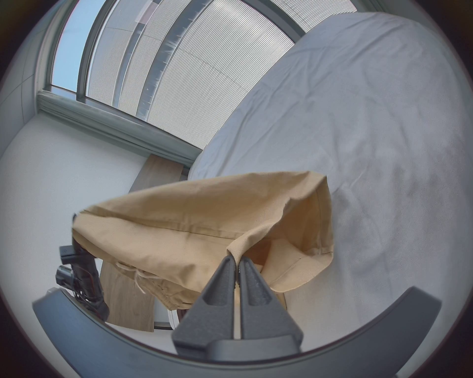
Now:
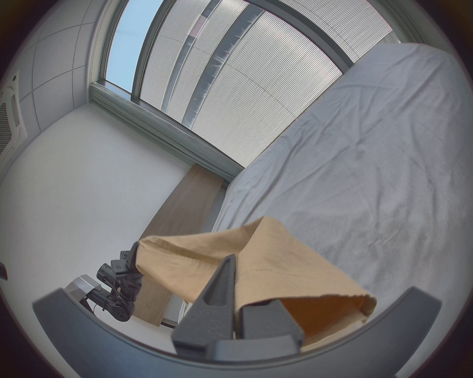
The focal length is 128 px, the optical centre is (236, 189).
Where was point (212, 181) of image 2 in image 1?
[172, 170]
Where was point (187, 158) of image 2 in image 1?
[141, 149]
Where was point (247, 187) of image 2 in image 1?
[205, 167]
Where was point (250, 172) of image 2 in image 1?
[208, 152]
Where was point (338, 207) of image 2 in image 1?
[293, 160]
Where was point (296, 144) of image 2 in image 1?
[248, 113]
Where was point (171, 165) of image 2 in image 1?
[126, 160]
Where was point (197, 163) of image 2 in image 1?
[153, 153]
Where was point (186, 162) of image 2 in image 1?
[142, 154]
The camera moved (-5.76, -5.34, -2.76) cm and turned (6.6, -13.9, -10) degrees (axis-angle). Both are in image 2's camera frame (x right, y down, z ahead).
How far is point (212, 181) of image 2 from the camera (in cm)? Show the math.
Match in image 1: (172, 170)
Lens distortion: small
With the camera's turn undone = (172, 170) rotated by (-6.6, 13.9, 10) degrees = (210, 179)
Shift in x = 210 − 212 = -2 px, too small to triangulate
Depth ≈ 141.1 cm
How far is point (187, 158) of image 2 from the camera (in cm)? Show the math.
Match in image 1: (141, 149)
Lens distortion: too large to triangulate
Depth ≈ 137.3 cm
